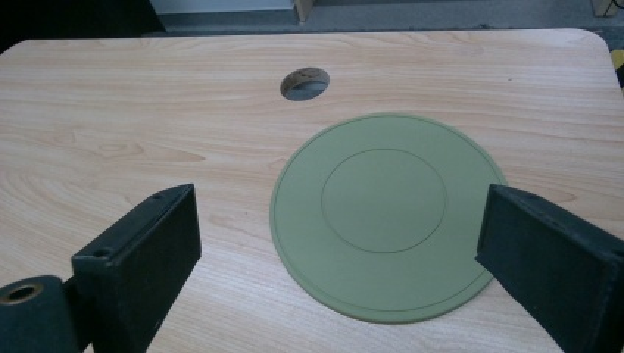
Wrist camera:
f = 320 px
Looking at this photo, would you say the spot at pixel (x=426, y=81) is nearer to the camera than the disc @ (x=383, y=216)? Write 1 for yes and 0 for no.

0

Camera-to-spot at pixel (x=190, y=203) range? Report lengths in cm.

The camera is separated from the spot at pixel (x=190, y=203) by 8.8 cm.

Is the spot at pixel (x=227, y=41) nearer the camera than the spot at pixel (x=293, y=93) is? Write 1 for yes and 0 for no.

0

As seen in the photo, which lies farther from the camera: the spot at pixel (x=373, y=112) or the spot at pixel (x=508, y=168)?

Of the spot at pixel (x=373, y=112) and the spot at pixel (x=508, y=168), the one sitting further away is the spot at pixel (x=373, y=112).

